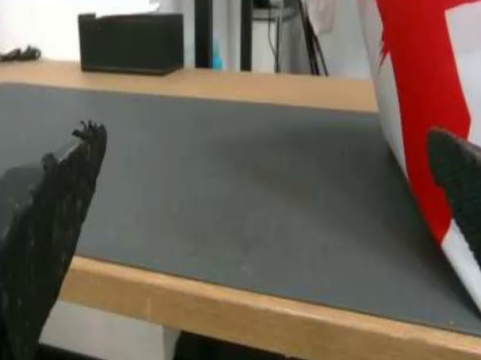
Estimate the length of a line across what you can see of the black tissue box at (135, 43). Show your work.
Real span ≈ 22.7 cm
Edges: (79, 45), (183, 43)
Span in pixels = √((183 − 79)² + (45 − 43)²) = 104 px
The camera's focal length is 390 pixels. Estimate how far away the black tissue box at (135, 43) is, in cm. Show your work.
Depth = focal length × real span ÷ span in pixels = 390 × 22.7 ÷ 104 = 85.1 cm
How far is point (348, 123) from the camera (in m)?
0.544
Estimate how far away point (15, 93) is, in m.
0.679
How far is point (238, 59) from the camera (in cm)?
163.6
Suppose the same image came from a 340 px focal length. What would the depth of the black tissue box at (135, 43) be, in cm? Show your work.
Depth = focal length × real span ÷ span in pixels = 340 × 22.7 ÷ 104 = 74.2 cm
